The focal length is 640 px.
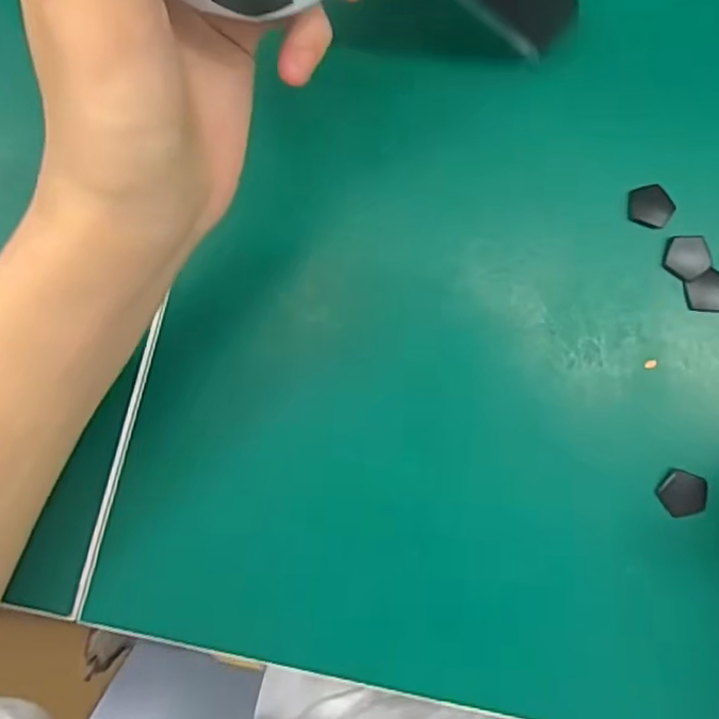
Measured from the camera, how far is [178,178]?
0.174m

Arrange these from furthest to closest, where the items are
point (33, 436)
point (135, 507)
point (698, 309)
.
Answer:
point (135, 507), point (698, 309), point (33, 436)

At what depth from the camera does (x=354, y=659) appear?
27.8 cm

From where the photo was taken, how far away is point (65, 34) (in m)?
0.139

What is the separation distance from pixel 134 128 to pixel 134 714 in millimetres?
1104

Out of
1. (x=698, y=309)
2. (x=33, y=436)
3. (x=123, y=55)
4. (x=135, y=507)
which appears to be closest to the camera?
(x=123, y=55)

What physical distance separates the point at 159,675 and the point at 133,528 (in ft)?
3.019

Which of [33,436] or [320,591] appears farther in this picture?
[320,591]

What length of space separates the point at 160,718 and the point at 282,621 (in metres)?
0.941

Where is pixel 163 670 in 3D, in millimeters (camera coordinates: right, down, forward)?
(-287, 460, 1088)

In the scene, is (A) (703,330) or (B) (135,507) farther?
(B) (135,507)

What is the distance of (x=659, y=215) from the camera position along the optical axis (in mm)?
248

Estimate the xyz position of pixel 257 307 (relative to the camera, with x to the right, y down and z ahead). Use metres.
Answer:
(-0.042, -0.024, 0.276)

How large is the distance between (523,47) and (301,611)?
0.793ft

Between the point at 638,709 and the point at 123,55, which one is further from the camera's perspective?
the point at 638,709

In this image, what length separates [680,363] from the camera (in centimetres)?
25.3

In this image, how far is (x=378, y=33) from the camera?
26.2 centimetres

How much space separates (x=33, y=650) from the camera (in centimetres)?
62.8

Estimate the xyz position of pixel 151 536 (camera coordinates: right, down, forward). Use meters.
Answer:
(-0.081, 0.068, 0.280)

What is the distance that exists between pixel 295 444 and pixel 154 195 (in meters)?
0.140

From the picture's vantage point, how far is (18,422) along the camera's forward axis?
206 millimetres

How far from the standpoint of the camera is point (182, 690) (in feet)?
3.621

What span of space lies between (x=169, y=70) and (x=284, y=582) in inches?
8.01
